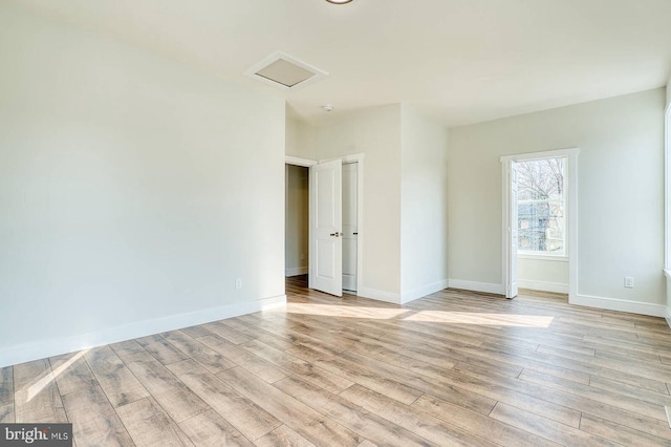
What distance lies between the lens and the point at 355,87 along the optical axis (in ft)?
12.9

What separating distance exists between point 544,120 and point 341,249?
3.35 meters

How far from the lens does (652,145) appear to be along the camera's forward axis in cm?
394

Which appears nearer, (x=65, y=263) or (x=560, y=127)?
(x=65, y=263)

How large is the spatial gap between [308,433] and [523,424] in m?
1.15

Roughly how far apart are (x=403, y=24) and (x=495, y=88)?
185 centimetres

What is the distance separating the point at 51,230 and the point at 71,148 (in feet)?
2.22

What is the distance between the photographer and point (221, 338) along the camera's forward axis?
3143mm

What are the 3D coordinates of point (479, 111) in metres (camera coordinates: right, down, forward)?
(2.03, -1.57, 4.79)

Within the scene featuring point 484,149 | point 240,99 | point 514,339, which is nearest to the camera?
point 514,339

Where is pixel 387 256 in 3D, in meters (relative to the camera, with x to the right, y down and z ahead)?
(0.71, 0.45, 4.63)

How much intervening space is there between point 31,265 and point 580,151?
5915 mm

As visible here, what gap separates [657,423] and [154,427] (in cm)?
271

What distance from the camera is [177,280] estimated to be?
11.1 feet

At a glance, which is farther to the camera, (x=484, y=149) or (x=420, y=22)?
(x=484, y=149)

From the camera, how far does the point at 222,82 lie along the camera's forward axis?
3.71 m

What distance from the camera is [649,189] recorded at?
3.96 m

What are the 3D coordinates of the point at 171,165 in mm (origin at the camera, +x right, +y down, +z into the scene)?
(-1606, -569, 3324)

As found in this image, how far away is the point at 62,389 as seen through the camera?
2.18 metres

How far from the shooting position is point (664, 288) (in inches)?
152

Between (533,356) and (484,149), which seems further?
(484,149)

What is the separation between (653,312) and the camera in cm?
391

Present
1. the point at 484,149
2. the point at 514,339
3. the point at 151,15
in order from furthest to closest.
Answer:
the point at 484,149, the point at 514,339, the point at 151,15
